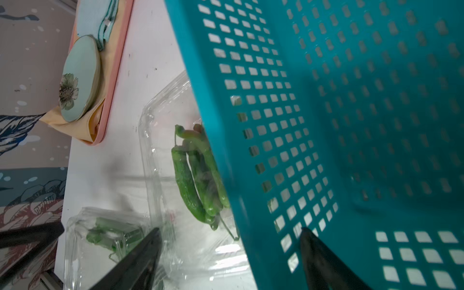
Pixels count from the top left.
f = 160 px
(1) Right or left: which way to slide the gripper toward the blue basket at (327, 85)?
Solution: My answer: right.
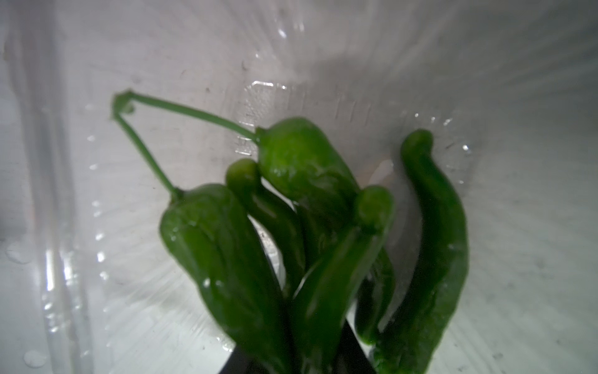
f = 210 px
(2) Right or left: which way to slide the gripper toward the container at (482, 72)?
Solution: My answer: right.
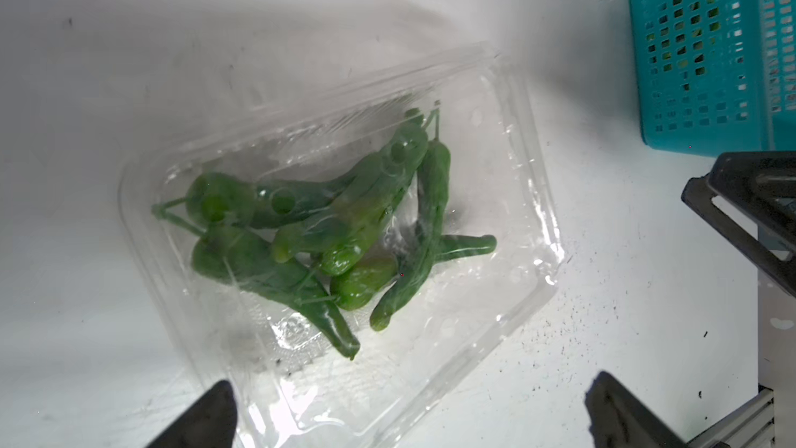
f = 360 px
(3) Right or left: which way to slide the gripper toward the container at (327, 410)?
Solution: My answer: left.
